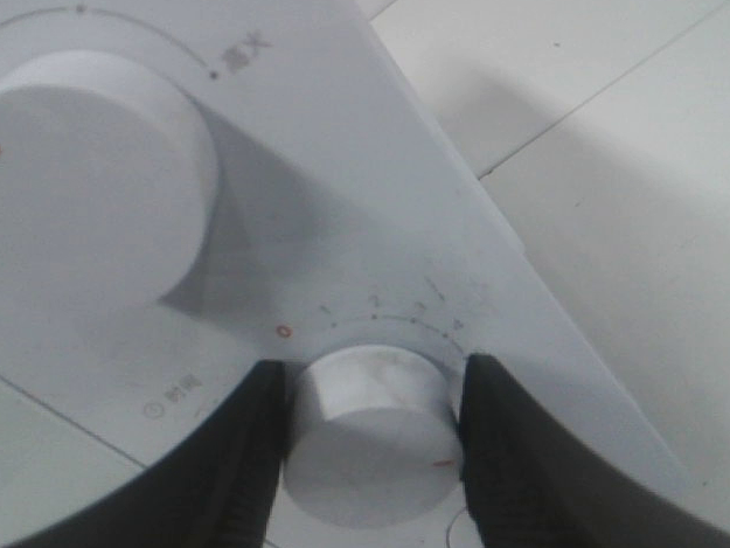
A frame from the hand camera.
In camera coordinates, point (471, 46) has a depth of 0.602 meters.
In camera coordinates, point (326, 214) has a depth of 0.102 meters.
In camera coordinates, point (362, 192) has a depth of 0.101 meters.
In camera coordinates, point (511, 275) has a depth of 0.114 meters.
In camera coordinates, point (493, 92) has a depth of 0.486 meters.
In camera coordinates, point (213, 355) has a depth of 0.114 meters.
